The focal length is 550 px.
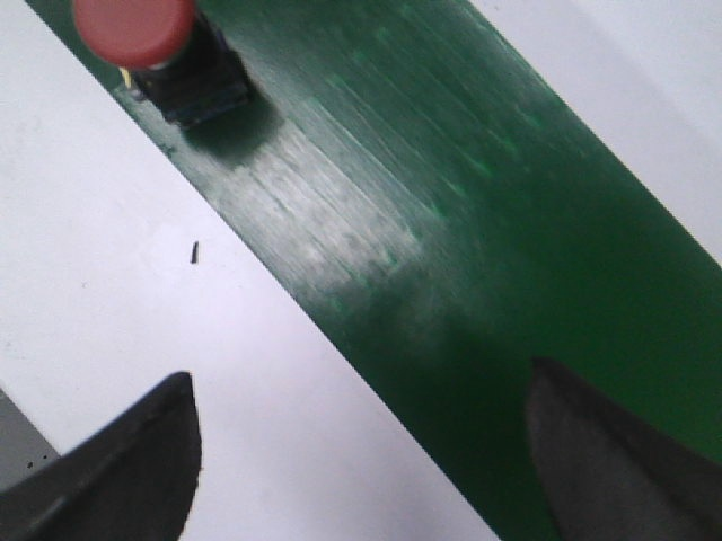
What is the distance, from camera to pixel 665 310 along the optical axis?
238mm

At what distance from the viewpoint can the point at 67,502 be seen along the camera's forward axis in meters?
0.070

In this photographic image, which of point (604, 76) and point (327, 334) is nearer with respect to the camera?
point (327, 334)

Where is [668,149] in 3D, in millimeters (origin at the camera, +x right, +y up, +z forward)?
(171, 60, 309)

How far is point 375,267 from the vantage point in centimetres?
24.1

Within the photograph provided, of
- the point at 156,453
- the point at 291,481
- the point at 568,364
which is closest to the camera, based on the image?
the point at 156,453

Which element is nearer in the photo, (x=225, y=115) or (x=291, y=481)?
(x=225, y=115)

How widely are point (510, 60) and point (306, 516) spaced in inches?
10.04

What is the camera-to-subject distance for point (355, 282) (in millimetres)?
241

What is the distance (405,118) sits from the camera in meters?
0.244

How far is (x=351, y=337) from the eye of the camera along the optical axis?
0.240m

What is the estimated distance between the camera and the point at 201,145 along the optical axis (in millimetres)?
245

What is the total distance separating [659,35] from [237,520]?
1.171 feet

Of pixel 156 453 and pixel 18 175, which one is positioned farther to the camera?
pixel 18 175

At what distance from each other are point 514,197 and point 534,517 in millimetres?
136

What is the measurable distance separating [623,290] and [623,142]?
111mm

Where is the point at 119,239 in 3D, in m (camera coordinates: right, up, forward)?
(-0.135, 0.010, 0.317)

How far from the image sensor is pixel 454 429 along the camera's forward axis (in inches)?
9.36

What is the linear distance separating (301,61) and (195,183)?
7.1 cm

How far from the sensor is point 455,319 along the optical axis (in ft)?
0.786

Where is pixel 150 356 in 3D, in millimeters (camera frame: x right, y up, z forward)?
(-116, -56, 313)

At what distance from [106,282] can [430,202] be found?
19.2 centimetres

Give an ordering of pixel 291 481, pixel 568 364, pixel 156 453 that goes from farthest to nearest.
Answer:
1. pixel 291 481
2. pixel 568 364
3. pixel 156 453
